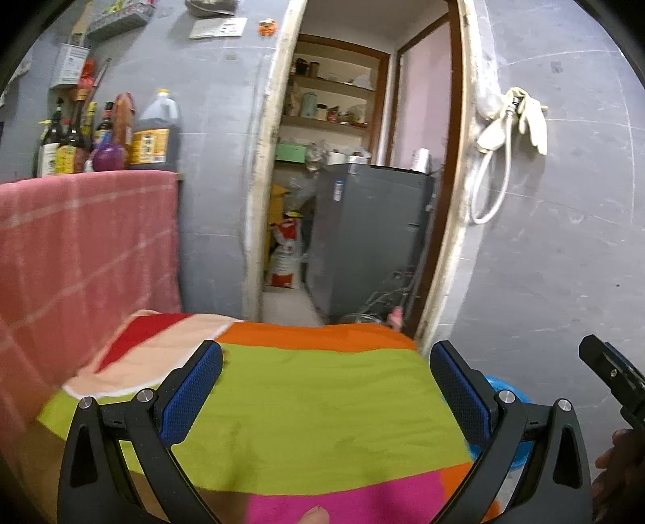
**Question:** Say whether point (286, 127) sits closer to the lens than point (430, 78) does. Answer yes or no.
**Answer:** No.

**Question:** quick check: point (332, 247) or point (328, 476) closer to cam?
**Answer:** Point (328, 476) is in front.

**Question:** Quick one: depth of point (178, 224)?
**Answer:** Depth: 0.623 m.

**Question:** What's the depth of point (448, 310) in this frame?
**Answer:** Close to 0.940 m.

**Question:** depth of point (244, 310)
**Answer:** Estimated at 0.769 m.

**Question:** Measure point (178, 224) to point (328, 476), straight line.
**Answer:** They're about 0.705 m apart.

